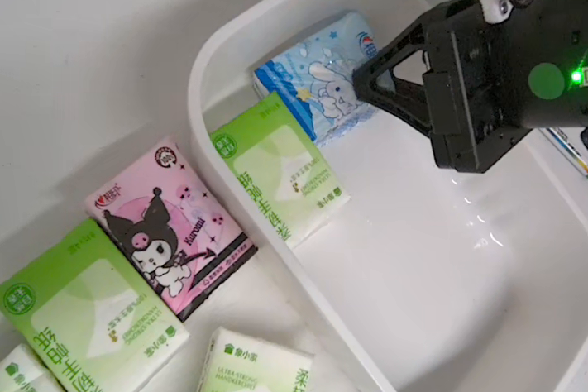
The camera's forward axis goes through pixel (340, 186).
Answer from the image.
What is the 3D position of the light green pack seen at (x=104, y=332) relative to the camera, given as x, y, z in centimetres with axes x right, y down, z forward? (-10.3, 6.2, 25.1)
